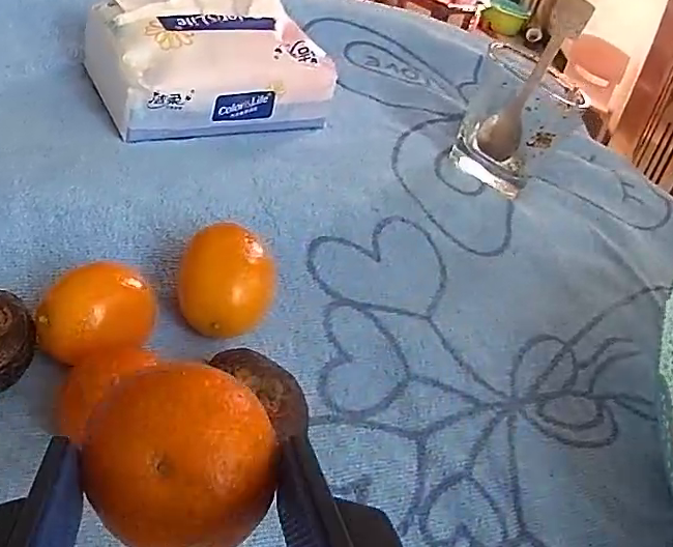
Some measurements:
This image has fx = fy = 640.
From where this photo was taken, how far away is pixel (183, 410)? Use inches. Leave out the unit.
4.3
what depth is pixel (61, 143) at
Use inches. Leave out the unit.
11.5
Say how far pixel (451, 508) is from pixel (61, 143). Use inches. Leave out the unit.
9.6
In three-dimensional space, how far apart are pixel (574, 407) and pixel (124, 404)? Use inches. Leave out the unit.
8.8
